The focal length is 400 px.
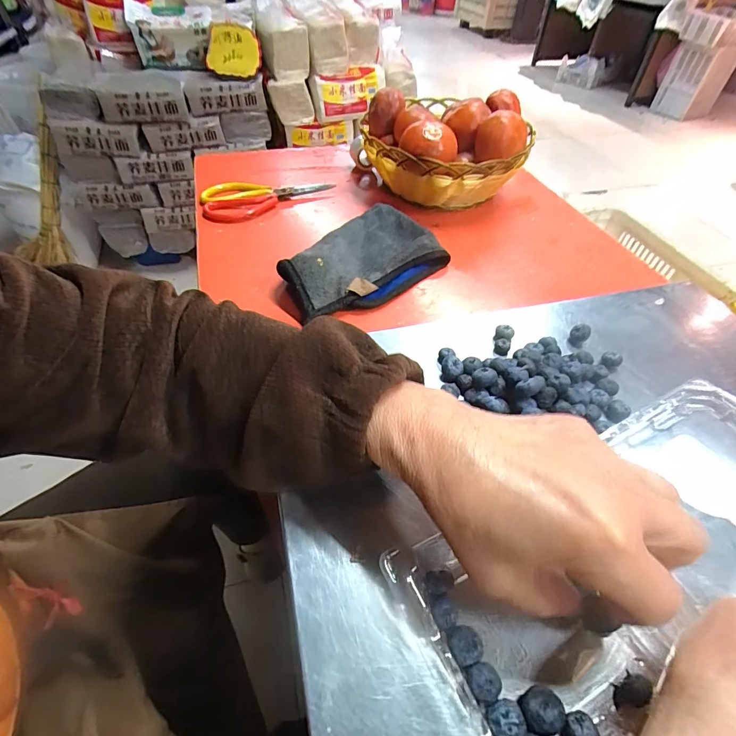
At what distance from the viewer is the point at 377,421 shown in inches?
8.40

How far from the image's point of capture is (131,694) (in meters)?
0.385

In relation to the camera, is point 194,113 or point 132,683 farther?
point 194,113

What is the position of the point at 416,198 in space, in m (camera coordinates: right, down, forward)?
(0.077, -0.272, 0.648)

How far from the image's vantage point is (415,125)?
1.916 feet

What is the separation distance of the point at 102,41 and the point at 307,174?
1410mm

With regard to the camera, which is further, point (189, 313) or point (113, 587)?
point (113, 587)

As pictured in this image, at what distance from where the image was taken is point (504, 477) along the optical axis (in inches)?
7.05

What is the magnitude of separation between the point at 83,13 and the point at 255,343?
1956mm

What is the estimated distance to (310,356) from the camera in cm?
23.6

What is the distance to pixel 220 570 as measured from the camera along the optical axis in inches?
22.18

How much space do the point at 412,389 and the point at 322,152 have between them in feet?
2.415

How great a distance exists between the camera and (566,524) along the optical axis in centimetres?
16.3

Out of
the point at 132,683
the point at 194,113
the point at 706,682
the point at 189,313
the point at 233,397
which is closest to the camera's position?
the point at 706,682

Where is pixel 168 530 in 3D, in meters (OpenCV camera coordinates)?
(-0.245, 0.199, 0.496)

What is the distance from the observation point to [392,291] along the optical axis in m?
0.487

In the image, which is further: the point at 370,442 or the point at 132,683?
the point at 132,683

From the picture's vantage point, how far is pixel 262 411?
228 mm

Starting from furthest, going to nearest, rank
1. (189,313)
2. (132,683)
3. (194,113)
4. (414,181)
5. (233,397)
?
(194,113) > (414,181) > (132,683) > (189,313) > (233,397)

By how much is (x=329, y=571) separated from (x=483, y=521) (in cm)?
10.3

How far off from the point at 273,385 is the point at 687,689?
221 millimetres

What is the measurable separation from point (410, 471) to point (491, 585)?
6.2 cm

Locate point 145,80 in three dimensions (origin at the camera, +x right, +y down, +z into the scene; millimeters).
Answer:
(-732, -945, 1330)
